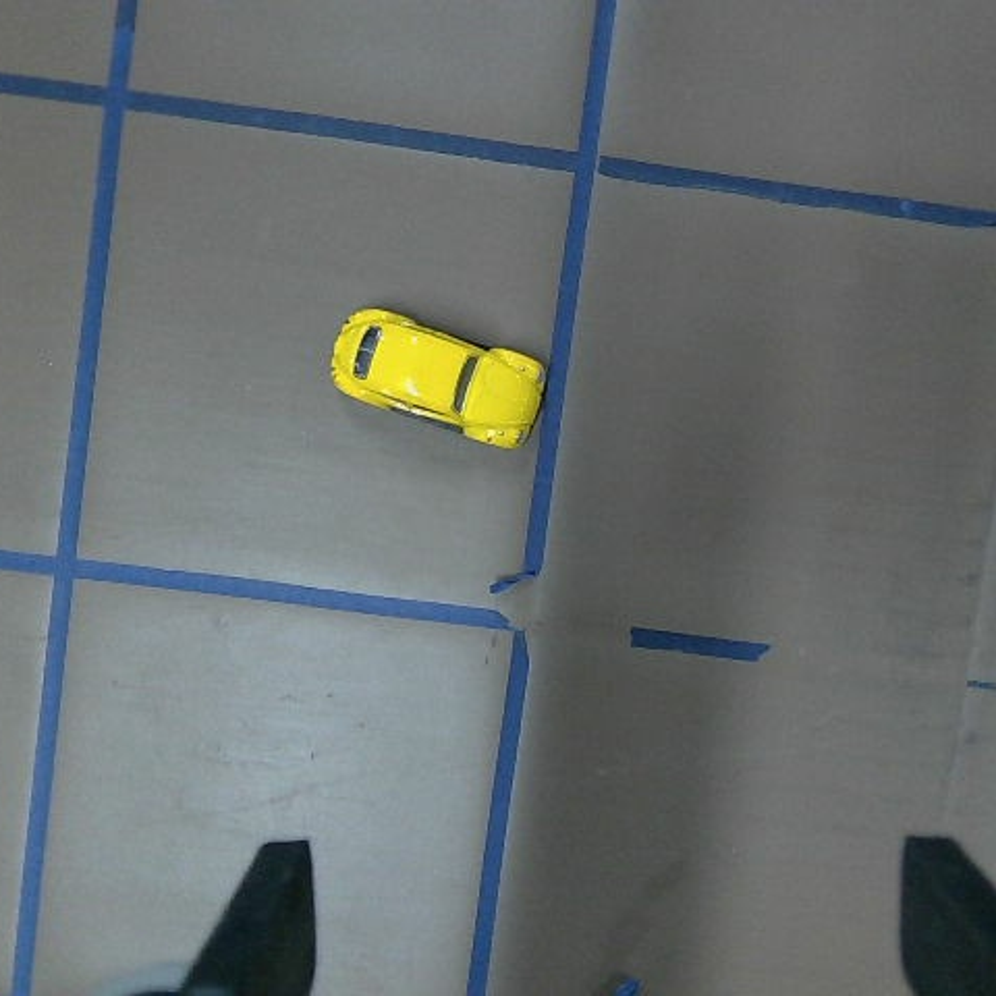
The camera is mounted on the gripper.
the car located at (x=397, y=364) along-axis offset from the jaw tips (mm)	317
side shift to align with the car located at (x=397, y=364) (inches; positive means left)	3.2
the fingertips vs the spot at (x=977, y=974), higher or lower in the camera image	higher
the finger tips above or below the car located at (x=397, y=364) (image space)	below
